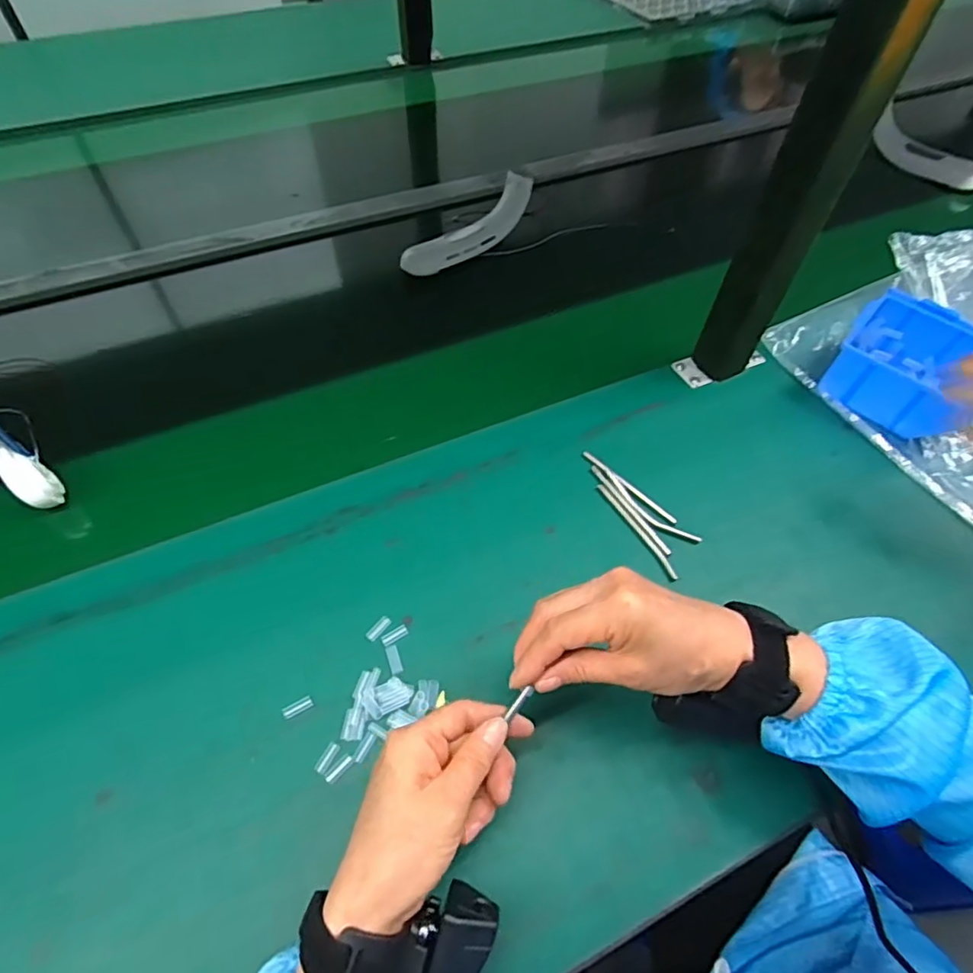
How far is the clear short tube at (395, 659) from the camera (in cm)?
42.8
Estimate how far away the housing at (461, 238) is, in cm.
72.0
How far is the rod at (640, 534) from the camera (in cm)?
49.6
